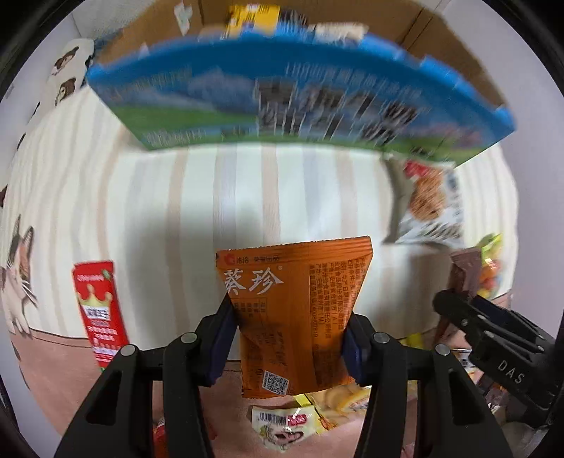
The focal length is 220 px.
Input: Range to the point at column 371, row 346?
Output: 68 mm.
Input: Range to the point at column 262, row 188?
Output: 208 mm.
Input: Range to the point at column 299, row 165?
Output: 213 mm.
